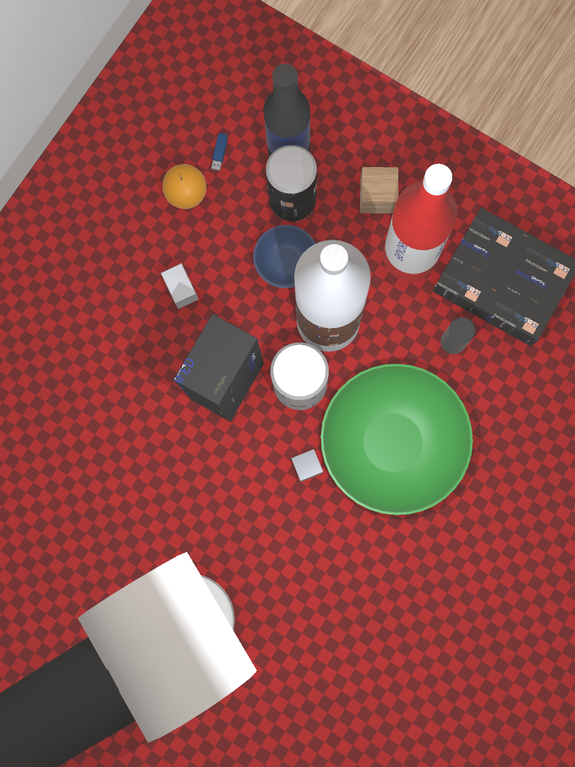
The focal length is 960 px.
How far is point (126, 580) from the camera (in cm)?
129.1
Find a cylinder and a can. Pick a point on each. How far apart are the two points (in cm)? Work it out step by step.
Cylinder: at (457, 335), depth ≈ 124.9 cm
Can: at (291, 183), depth ≈ 124.4 cm
Offset in the image plane ≈ 29.2 cm
Depth offset = 124.9 - 124.4 = 0.5 cm
Distance = √(offset in the image plane² + depth offset²) = √(29.2² + 0.5²) = 29.2 cm
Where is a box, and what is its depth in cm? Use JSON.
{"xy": [220, 368], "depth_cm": 115.2}
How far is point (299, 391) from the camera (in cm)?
121.4
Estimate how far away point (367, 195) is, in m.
1.315
